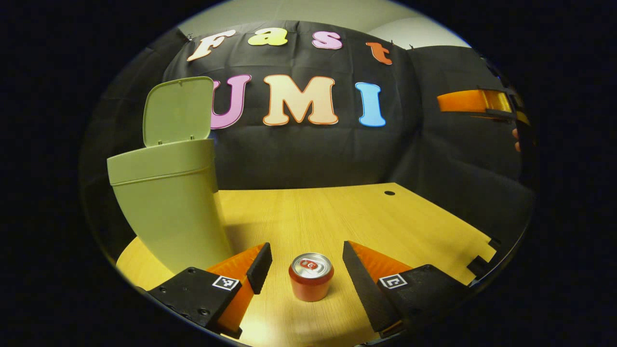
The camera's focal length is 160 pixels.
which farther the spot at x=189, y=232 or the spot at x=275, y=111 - the spot at x=275, y=111
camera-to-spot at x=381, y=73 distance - 61 centimeters
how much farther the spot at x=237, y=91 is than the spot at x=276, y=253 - 25 centimeters
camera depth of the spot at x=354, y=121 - 67 centimeters
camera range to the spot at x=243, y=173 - 70 centimeters
